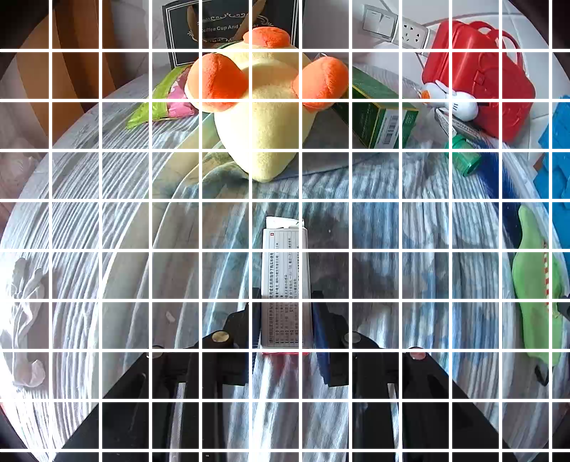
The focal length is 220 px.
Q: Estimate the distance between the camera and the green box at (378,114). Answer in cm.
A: 15.6cm
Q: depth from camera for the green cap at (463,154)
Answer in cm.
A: 18.0cm
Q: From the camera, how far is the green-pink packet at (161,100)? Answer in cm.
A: 18.7cm
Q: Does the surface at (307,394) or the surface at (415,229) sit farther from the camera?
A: the surface at (415,229)
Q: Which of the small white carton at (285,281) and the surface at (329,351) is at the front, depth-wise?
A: the surface at (329,351)
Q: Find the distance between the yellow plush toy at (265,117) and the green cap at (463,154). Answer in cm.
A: 23.5cm
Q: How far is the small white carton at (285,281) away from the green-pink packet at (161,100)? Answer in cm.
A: 24.8cm
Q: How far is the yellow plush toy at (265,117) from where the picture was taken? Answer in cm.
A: 12.2cm
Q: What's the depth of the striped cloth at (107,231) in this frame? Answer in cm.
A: 13.8cm
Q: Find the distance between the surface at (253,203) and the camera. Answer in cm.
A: 15.4cm
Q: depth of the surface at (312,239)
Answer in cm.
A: 14.3cm
